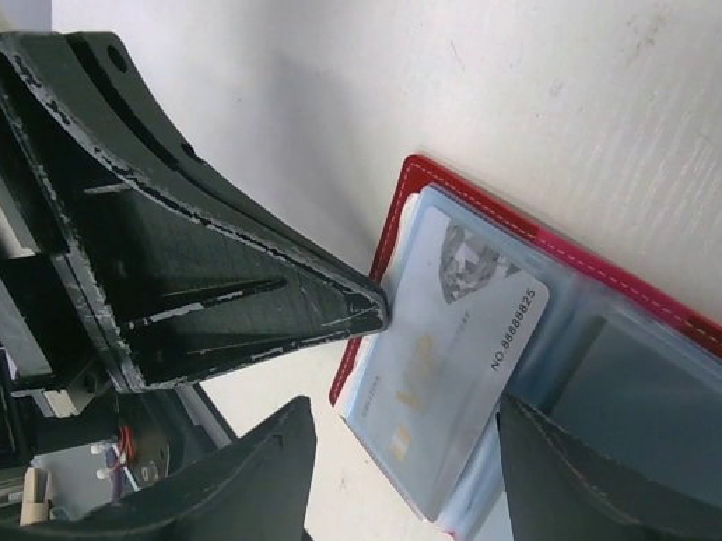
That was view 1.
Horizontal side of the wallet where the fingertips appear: left
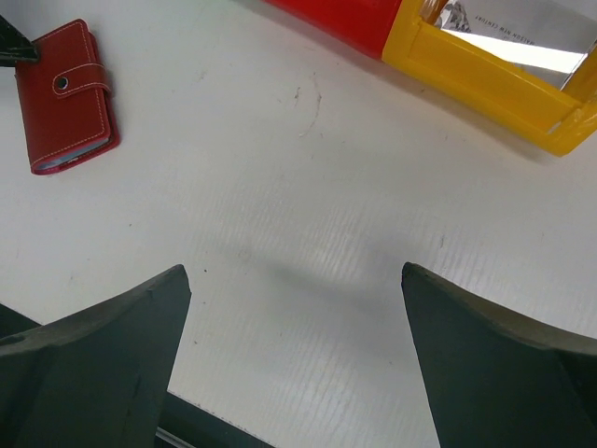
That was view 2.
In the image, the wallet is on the left.
